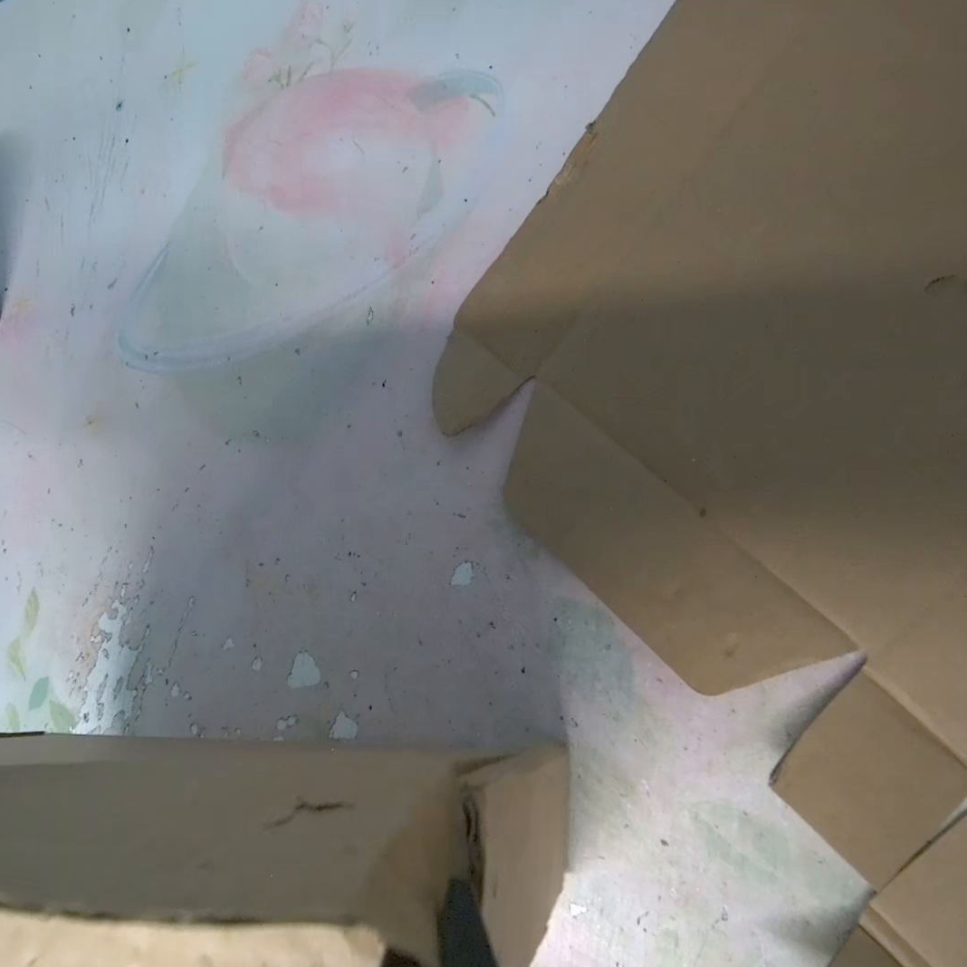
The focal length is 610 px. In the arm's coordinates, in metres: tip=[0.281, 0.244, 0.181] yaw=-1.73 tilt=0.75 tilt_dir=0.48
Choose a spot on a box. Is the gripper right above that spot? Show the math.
Box: pixel (878, 301)
Going straight down, the gripper lands at: (631, 744)
Gap right in the image ≈ 0.089 m
Gap up in the image ≈ 0.149 m
Image right, in the arm's axes = (cos(yaw), sin(yaw)) = (cos(-1.73), sin(-1.73)) = (-0.159, -0.987)
Image up, in the arm's axes = (-sin(yaw), cos(yaw)) = (0.987, -0.159)
Move = gap right · image right + gap up · image up = 0.089 · (-0.159, -0.987) + 0.149 · (0.987, -0.159) = (0.133, -0.112) m
Goal = tip + move = (0.281, 0.244) + (0.133, -0.112) = (0.414, 0.132) m
Distance to move = √(0.133² + (-0.112)²) = 0.174 m
Lined up (within 0.02 m)? 0.174 ≥ 0.02, so no
